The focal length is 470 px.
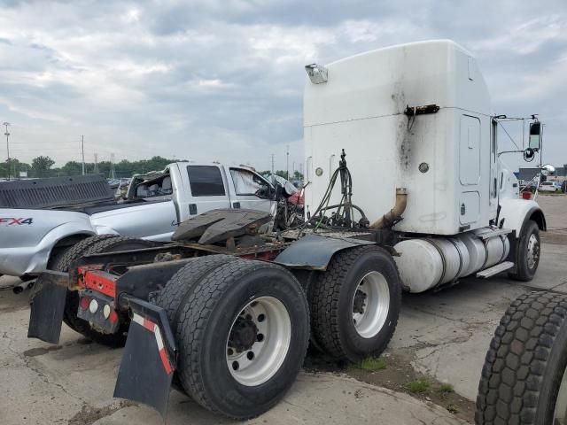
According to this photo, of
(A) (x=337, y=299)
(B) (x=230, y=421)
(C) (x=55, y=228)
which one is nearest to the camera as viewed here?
(B) (x=230, y=421)

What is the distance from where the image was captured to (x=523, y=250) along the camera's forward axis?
23.9 ft

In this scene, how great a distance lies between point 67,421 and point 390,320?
111 inches

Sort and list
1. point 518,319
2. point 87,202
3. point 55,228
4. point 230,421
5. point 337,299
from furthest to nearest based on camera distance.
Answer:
point 87,202 > point 55,228 > point 337,299 > point 230,421 > point 518,319

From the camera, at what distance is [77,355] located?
14.7 feet

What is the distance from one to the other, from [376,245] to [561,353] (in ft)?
7.47

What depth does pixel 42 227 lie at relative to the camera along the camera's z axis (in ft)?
20.1

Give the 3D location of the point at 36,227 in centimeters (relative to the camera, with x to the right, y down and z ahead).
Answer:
(-318, 19, 609)

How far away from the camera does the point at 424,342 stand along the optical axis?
478 cm

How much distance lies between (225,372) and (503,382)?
160 cm

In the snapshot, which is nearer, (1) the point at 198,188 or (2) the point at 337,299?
(2) the point at 337,299

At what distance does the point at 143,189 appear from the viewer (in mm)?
8445

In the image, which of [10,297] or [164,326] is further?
[10,297]

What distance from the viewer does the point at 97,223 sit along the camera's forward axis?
6.84 meters

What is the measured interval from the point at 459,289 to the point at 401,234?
1710 mm

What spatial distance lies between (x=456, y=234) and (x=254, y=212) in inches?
103

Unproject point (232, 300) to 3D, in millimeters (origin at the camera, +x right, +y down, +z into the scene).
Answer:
(-326, 564, 3021)

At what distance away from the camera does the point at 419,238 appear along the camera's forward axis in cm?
587

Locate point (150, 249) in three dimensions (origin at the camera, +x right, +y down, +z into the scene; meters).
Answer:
(-1.32, 0.36, 4.69)

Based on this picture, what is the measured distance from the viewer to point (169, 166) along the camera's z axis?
7777 millimetres

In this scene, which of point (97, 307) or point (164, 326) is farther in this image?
point (97, 307)

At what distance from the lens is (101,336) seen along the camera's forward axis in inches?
176

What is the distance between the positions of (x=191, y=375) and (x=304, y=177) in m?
4.25
